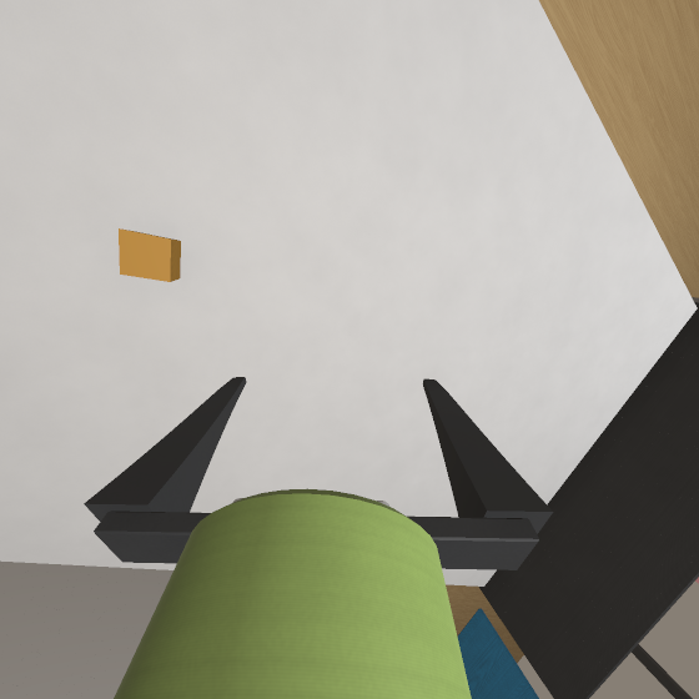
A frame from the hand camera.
Depth estimate for the surface at (20, 197), please. (Unit: m) Digits only.
0.185
the surface at (169, 393) or the cube at (149, 256) nearer to camera
cube at (149, 256)
From the surface at (169, 393), how far is the cube at (149, 256), in m? Digits only.
0.129
Could you work out the distance between the surface at (267, 104) and the surface at (498, 406), in m? Digits only.
0.453
Is the surface at (563, 229) farther from the camera than the surface at (498, 406)? Return a boolean.
False
What's the camera's distance to the surface at (638, 73), in m? Digits only.
1.156
Distance between the surface at (152, 166) and the surface at (638, 73) please
(Unit: m) Digits only.
1.978
Kindly provide the distance between the surface at (563, 229) and the surface at (20, 197). (Unit: m) Digits only.
0.525
